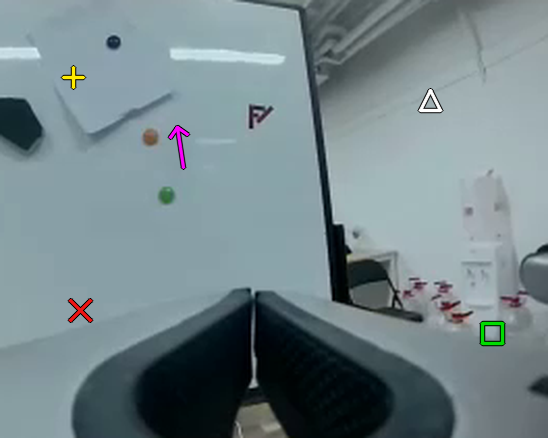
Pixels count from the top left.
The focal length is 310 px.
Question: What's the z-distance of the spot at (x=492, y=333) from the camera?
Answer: 76.5 inches

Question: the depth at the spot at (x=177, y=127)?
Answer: 23.7 inches

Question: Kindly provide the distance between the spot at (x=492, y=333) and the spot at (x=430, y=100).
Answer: 80.9 inches

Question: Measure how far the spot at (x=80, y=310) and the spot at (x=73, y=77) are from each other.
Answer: 18.0 inches

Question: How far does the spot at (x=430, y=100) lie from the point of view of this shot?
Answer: 106.5 inches

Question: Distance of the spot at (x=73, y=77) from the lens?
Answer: 20.4 inches

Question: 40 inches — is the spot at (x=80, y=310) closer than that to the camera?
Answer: yes

